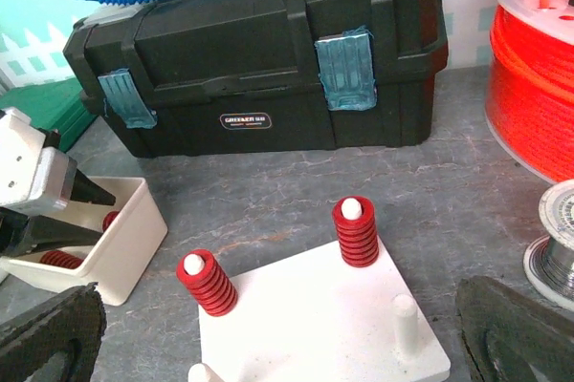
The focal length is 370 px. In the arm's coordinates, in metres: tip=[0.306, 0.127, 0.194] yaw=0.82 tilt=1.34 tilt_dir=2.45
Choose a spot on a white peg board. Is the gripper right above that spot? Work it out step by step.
White peg board: at (344, 328)
Spot straight below the gripper: below the picture
Gap right in the picture ≈ 0.008 m
Gap up in the picture ≈ 0.075 m
Picture right, in the arm's axes = (cos(yaw), sin(yaw)) = (cos(0.82), sin(0.82)) = (0.682, 0.731)
Picture up, in the arm's axes = (-sin(yaw), cos(yaw)) = (-0.731, 0.682)
Move = gap right × picture right + gap up × picture up = 0.008 × (0.682, 0.731) + 0.075 × (-0.731, 0.682) = (-0.049, 0.057) m
New position = tip + move = (0.306, 0.127) + (-0.049, 0.057) = (0.257, 0.184) m
Length of the move = √((-0.049)² + 0.057²) = 0.075 m
Lined up (within 0.02 m)? 0.075 ≥ 0.02, so no
